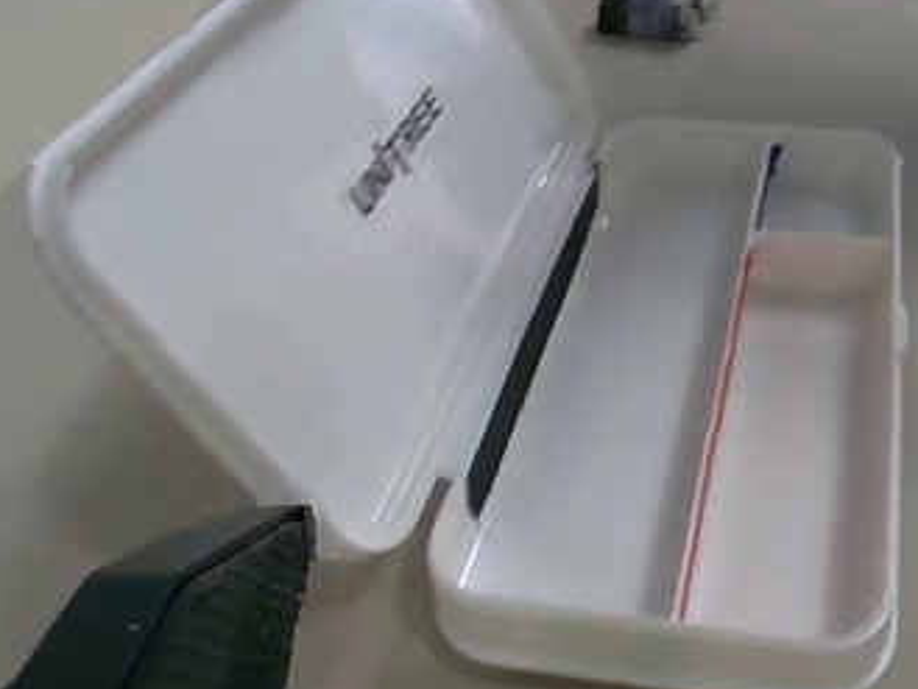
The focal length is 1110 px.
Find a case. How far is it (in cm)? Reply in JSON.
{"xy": [344, 218], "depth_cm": 22.1}
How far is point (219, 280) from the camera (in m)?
0.18
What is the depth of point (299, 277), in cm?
20.5
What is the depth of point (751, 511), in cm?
22.9
